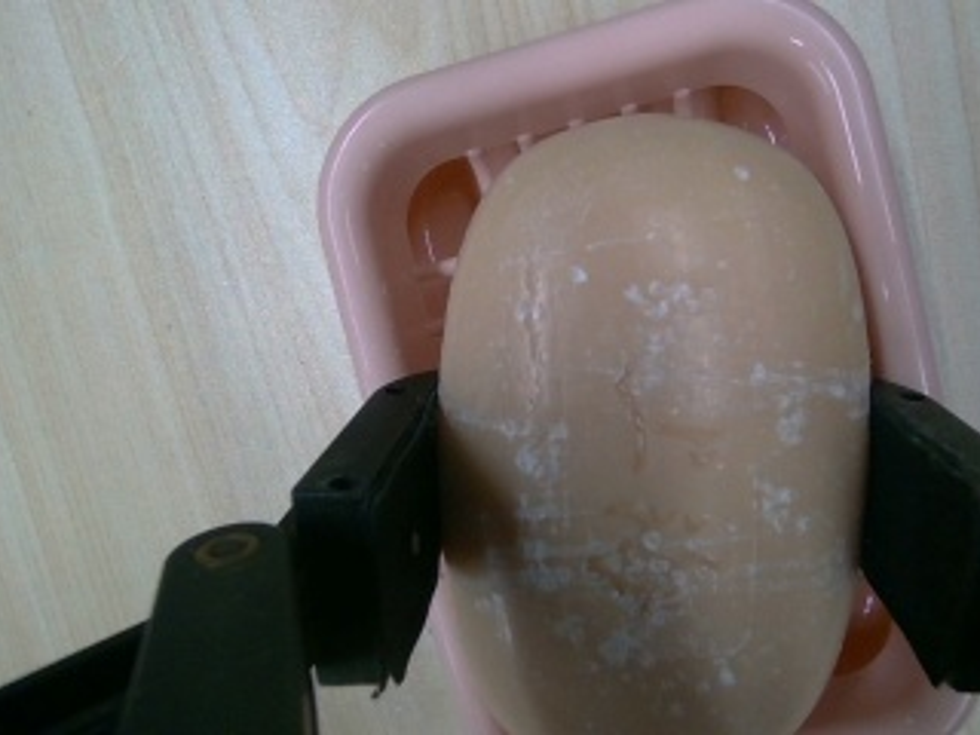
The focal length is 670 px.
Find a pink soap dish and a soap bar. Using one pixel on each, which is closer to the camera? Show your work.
Pink soap dish: at (739, 62), depth ≈ 9.6 cm
Soap bar: at (653, 362), depth ≈ 7.2 cm
Depths: 7.2 < 9.6
Closer: soap bar
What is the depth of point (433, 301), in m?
0.109
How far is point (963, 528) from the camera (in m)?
0.066
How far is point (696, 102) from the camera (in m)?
0.100
